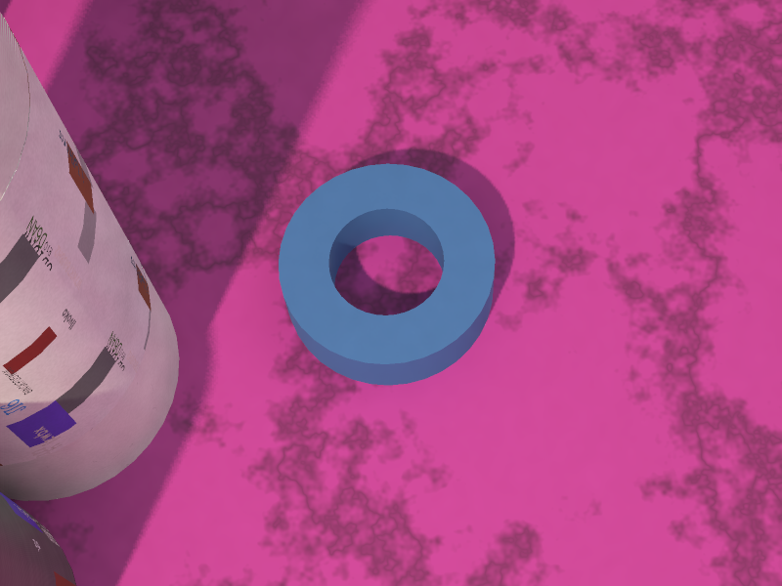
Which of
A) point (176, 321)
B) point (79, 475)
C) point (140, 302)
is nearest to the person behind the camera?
point (140, 302)

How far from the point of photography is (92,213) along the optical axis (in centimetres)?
30.6

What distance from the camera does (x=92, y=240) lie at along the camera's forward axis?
1.003ft

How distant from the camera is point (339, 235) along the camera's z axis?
39.5cm

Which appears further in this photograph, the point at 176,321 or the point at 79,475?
the point at 176,321

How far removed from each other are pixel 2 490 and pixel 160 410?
1.86 inches

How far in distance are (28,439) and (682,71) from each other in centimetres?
22.3

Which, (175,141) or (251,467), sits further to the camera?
(175,141)

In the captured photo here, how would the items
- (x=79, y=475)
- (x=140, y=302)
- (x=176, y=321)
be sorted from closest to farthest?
(x=140, y=302) < (x=79, y=475) < (x=176, y=321)

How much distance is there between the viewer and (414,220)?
0.397 m

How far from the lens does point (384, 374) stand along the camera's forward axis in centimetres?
38.7

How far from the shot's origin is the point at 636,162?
417 millimetres

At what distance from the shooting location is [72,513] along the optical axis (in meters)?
0.387

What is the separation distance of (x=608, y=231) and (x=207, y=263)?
118 mm

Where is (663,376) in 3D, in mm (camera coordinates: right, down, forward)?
(76, 23, 393)

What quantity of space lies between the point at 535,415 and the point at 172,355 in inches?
4.04

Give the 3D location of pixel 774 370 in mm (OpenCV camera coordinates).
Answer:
(107, 22, 392)

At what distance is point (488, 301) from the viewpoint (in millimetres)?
387

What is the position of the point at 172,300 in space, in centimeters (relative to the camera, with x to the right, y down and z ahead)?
(-6.4, 0.2, 40.8)

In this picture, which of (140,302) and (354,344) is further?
(354,344)

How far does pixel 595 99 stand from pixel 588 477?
0.385ft

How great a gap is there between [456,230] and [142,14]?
5.16 inches

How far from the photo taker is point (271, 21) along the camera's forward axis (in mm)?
441
